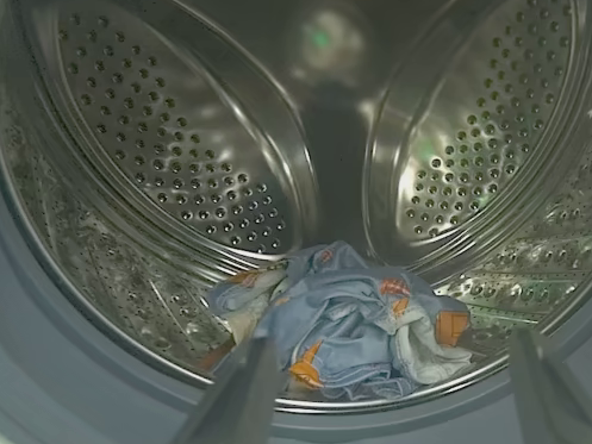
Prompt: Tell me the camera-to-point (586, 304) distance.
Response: 11.3 inches.

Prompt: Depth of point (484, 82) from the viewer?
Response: 20.8 inches.

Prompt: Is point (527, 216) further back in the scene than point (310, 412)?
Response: Yep.

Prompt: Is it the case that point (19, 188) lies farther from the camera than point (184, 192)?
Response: Nope.

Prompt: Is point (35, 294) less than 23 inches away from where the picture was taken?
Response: Yep.

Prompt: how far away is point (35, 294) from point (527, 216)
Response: 17.5 inches.

